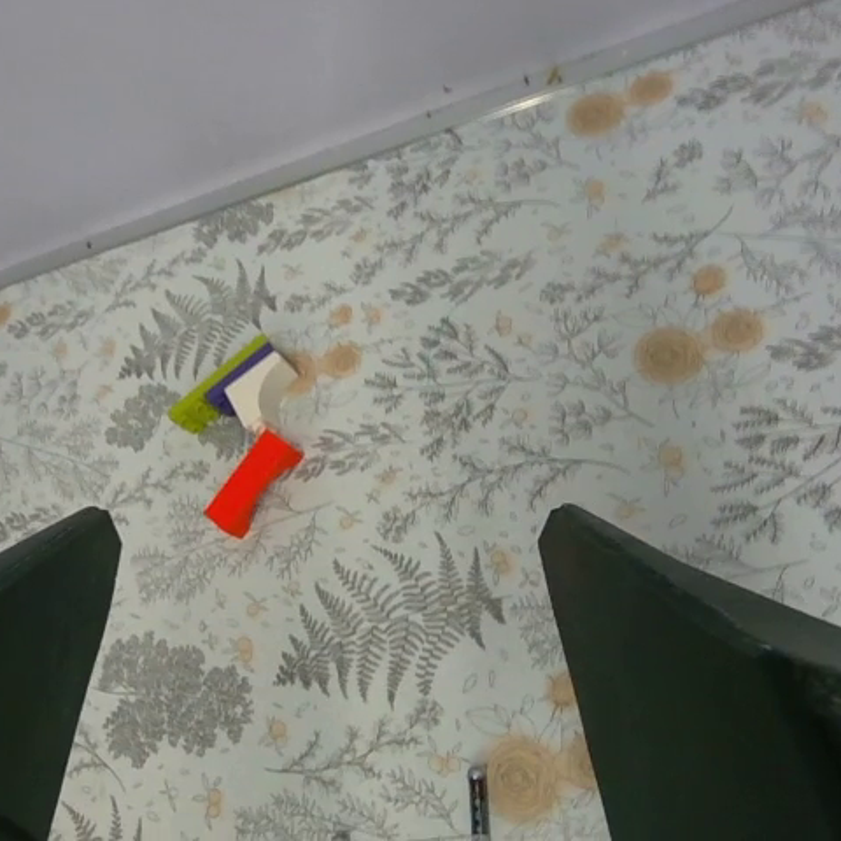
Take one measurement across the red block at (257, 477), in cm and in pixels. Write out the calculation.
Physical span ≈ 7.4 cm
Edge pixels: (221, 527), (285, 441)
Span in pixels = √((285 - 221)² + (527 - 441)²) = 107 px
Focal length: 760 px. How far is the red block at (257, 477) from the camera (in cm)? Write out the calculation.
Distance from the camera = focal length × physical span / span in pixels = 760 × 7.4 / 107 = 52.6 cm
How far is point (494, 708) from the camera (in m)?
0.435
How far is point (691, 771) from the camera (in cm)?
8.9
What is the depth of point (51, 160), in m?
0.655
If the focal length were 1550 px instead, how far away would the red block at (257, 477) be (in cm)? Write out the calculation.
Distance from the camera = focal length × physical span / span in pixels = 1550 × 7.4 / 107 = 107.2 cm
